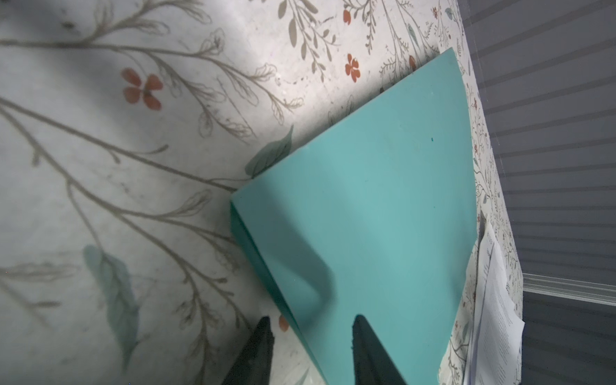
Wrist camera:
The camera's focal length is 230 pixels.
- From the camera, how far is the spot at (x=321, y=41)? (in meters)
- The spot at (x=321, y=41) sits about 0.136 meters away.
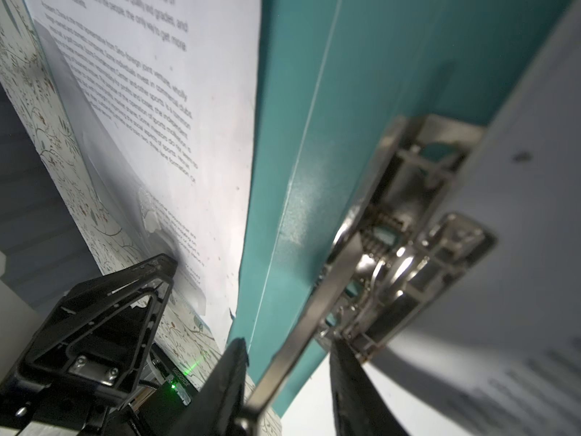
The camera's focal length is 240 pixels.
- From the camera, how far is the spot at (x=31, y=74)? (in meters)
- The spot at (x=31, y=74) sits about 0.227 meters away.
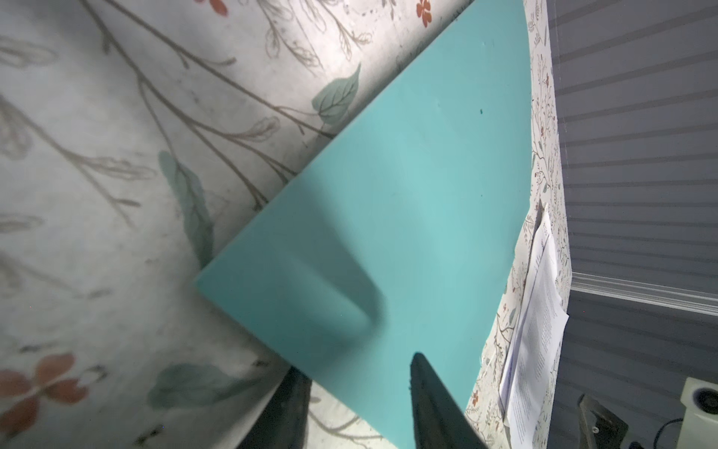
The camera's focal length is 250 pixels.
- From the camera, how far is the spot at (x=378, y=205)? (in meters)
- The spot at (x=378, y=205) sits about 0.116 meters away.
